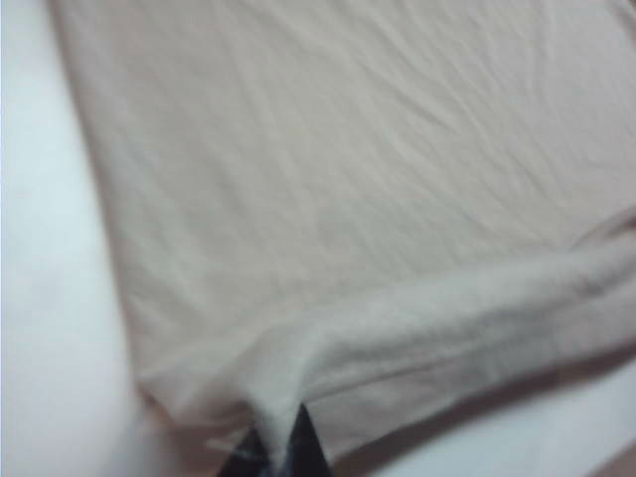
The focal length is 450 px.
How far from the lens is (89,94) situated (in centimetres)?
18.8

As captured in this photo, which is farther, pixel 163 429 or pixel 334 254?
pixel 334 254

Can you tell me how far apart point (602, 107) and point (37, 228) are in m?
0.41

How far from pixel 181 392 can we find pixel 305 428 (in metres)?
0.10

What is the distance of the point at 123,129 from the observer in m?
0.19

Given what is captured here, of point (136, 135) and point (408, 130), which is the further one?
point (408, 130)

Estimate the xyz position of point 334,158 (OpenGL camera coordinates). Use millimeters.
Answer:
(4, 43, -239)

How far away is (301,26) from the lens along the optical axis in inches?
9.85

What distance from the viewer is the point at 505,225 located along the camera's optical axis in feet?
0.94

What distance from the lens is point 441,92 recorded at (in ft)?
0.95

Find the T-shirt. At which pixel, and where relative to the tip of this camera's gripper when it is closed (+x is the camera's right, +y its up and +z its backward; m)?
[348,179], offset (0.021, 0.070, -0.145)

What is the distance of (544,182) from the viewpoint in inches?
12.42

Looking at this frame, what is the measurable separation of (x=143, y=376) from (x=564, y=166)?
1.017ft

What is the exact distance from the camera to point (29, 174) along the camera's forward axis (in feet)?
0.56

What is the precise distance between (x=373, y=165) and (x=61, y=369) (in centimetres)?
17.3

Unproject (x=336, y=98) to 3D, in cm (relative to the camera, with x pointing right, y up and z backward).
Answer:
(0.5, 7.8, -24.9)

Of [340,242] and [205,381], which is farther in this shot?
[340,242]

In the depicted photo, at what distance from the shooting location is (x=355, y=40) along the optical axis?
0.27 m
